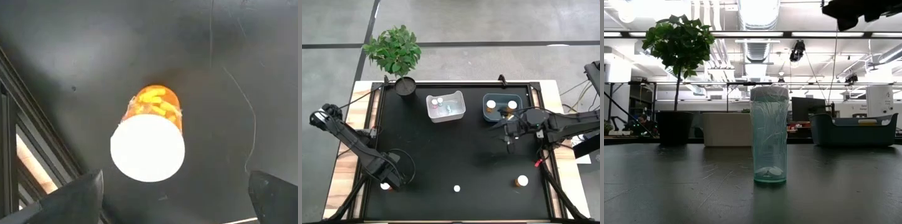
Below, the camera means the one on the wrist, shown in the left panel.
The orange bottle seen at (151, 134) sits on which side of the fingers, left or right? Left
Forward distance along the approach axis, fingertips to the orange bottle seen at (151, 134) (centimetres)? 3.9 cm
